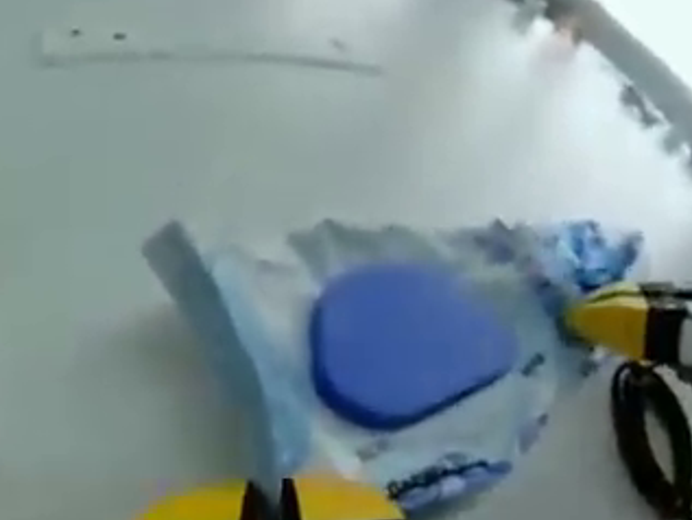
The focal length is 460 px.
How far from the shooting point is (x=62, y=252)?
6.64 inches

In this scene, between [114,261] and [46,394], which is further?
[114,261]

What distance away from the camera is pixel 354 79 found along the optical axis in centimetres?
36.6

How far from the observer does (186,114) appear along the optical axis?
0.835ft

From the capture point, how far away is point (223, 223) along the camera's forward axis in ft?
0.704

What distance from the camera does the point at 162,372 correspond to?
0.159m

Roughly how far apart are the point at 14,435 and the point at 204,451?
0.225 feet

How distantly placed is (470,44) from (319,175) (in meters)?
0.466

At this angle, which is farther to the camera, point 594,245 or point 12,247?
point 594,245

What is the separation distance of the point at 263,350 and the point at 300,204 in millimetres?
121

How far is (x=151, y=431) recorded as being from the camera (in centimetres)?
14.4

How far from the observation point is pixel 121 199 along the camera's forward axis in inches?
7.79

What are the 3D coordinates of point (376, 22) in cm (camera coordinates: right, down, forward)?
(4.6, -27.4, 49.1)

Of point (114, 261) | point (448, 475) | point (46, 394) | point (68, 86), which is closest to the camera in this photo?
point (46, 394)

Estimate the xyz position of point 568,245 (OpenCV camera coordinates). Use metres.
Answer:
(0.162, -0.012, 0.308)

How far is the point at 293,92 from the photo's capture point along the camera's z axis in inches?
12.38

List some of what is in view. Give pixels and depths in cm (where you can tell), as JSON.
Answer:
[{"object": "black cable", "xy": [658, 444]}, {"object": "long white strip", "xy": [210, 55], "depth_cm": 30.8}, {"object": "light-blue plastic packet", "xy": [409, 357], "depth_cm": 17.1}]

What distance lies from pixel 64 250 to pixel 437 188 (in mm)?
233
